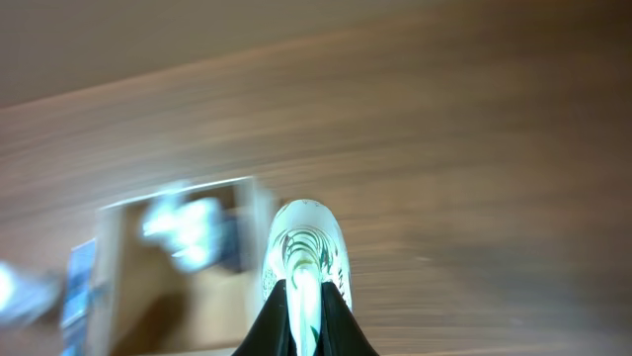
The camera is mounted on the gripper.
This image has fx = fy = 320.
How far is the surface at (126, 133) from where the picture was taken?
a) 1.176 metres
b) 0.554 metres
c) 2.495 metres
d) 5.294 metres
b)
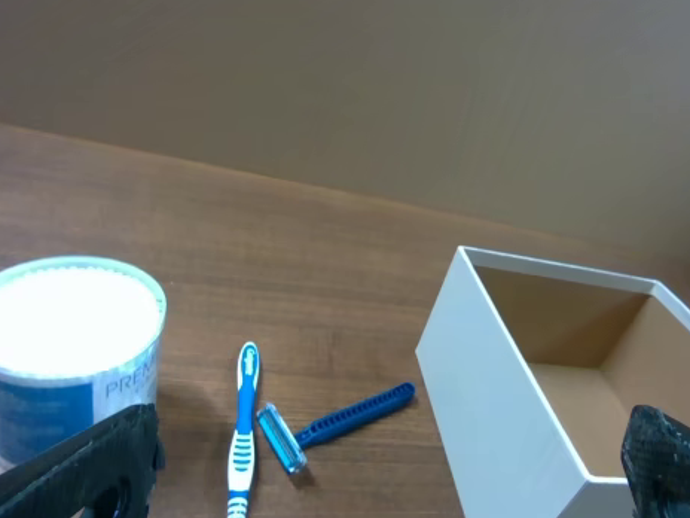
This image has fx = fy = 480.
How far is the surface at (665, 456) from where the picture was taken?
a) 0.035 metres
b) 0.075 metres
b)
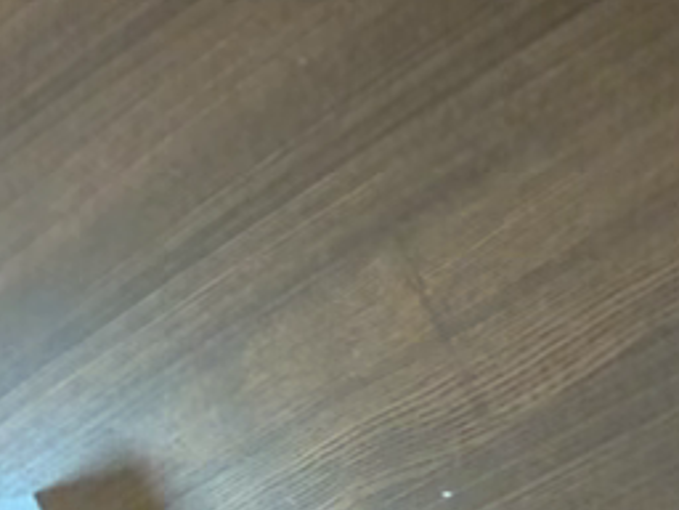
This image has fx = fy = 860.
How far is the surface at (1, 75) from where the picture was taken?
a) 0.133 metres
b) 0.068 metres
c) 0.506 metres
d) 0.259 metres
c)
